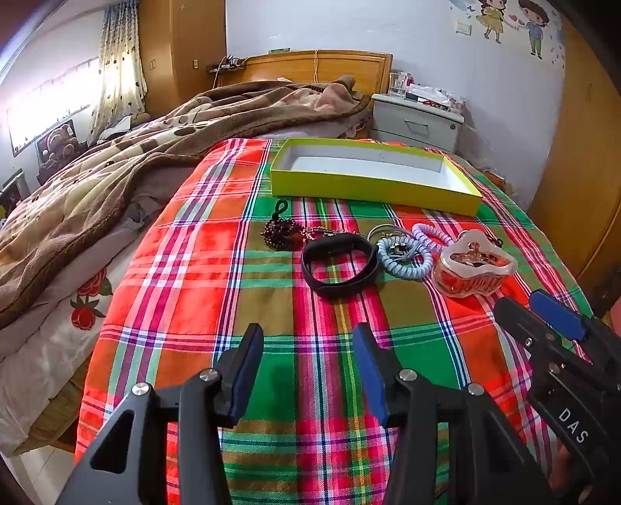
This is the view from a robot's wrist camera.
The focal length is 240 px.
Operator: The plaid cloth vs the brown blanket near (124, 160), which is nearer the lens? Use a full sentence.
Robot: Between the brown blanket and the plaid cloth, the nearer to the camera turns out to be the plaid cloth.
Operator: Quick check: the black wristband wider than 30 mm?
Robot: yes
Operator: Quick check: how far is the plaid cloth near (203, 276) from the black wristband near (324, 248)? Use a full sentence.
Robot: The distance from the plaid cloth near (203, 276) to the black wristband near (324, 248) is 104 mm.
Operator: Estimate the distance between the camera and the black wristband. Use a full sentence.
Robot: From the viewpoint of this photo, the black wristband is 198 mm away.
